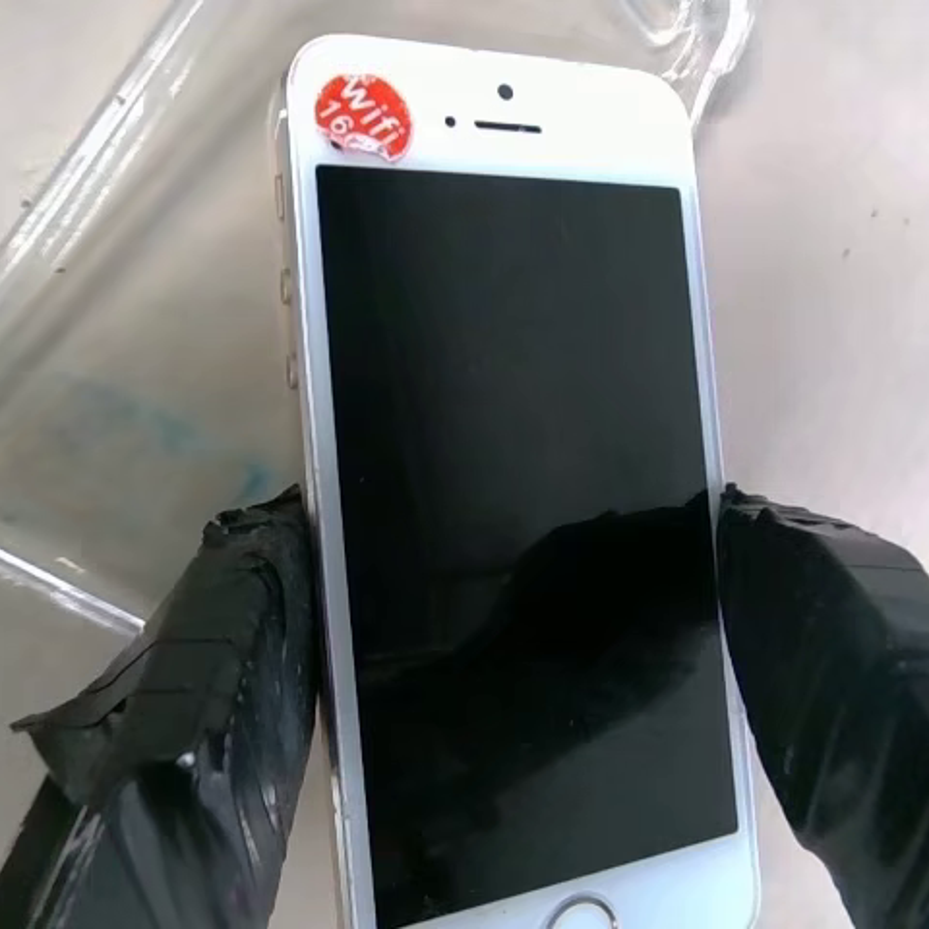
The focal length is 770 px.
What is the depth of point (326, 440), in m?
0.085
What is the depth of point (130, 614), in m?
0.095
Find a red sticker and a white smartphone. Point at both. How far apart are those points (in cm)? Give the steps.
Red sticker: pixel (360, 107), depth ≈ 9.0 cm
White smartphone: pixel (502, 357), depth ≈ 9.4 cm
Difference across the image ≈ 3.4 cm
Depth difference = 9.4 - 9.0 = 0.4 cm
Straight-line distance = √(difference across the image² + depth difference²) = √(3.4² + 0.4²) = 3.4 cm
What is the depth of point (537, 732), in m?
0.091
